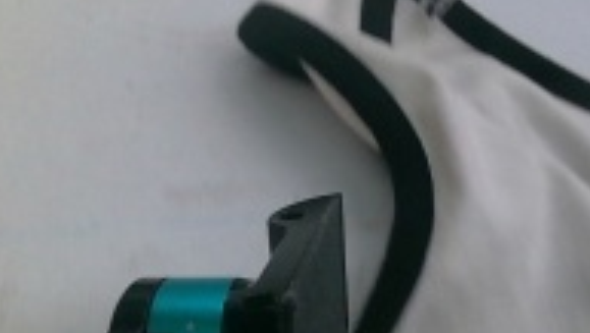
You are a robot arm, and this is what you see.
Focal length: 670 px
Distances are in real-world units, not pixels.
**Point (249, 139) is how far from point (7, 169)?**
52 mm

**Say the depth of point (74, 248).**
147 mm

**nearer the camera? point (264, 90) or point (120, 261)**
point (120, 261)

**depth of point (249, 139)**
171 mm

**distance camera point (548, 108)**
185 mm

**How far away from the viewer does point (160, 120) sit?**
172 mm

